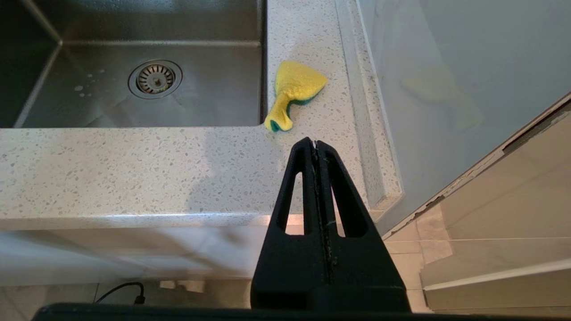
For my lab report, what is the width of the drain at <155, 77>? Give it in inches. Round it. Say it as you would aloud. -> five inches
What's the distance between the drain at <155, 77> and the yellow sponge at <300, 81>? Give it in inches. Round it. Say it as you would aloud. -> seventeen inches
closest to cam between the drain at <155, 77> and the yellow sponge at <300, 81>? -> the yellow sponge
